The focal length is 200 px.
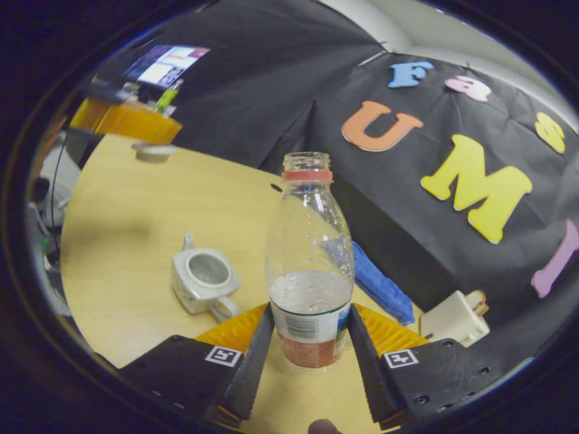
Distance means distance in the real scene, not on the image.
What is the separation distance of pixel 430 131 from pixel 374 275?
68.2 cm

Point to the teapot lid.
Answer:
(154,151)

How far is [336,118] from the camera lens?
0.886m

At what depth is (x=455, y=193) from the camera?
1.512ft

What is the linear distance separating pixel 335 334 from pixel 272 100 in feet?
3.642

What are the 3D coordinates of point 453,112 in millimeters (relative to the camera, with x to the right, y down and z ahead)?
(688, -539, 483)

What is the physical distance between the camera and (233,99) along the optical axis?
759mm

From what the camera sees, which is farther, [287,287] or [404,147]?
[404,147]

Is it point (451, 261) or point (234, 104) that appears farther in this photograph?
point (234, 104)

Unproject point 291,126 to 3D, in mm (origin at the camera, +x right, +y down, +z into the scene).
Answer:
(-7, -639, 1084)

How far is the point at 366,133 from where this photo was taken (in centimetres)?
75.3

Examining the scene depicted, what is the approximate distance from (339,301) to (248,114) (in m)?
1.032

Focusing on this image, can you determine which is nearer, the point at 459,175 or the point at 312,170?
the point at 312,170

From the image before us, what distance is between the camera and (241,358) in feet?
0.204

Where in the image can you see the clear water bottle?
[309, 259]

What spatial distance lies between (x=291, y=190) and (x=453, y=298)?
1.941ft

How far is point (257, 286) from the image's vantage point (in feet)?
0.986

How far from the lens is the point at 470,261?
0.380m

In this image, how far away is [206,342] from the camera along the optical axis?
76 millimetres
